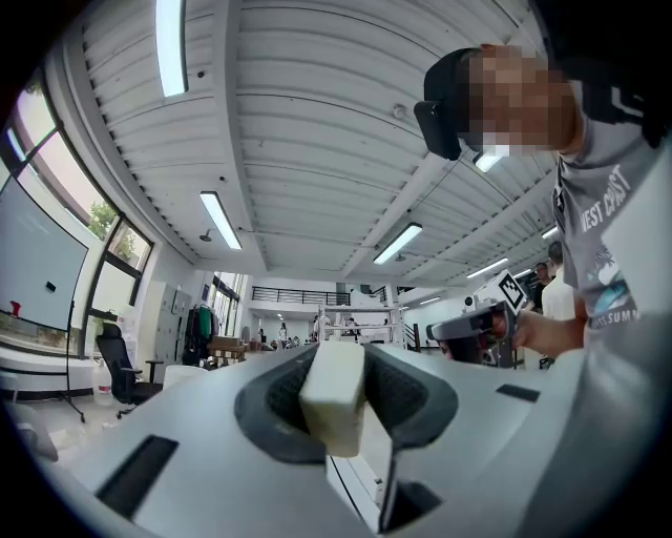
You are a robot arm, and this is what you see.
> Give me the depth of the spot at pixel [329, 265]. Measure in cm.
Approximately 384 cm
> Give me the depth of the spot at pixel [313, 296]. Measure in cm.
Approximately 544 cm
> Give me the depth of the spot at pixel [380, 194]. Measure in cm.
Approximately 189 cm
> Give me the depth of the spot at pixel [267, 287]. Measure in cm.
Approximately 518 cm
